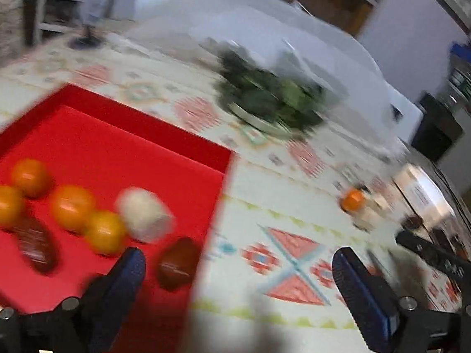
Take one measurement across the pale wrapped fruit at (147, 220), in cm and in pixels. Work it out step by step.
Physical span ≈ 4.8 cm
Edges: (124, 189), (161, 238)
Span in pixels = sqrt((161 - 124)^2 + (238 - 189)^2) = 61 px
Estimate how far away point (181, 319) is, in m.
0.16
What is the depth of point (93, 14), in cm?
34.8
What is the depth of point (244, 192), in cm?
28.9
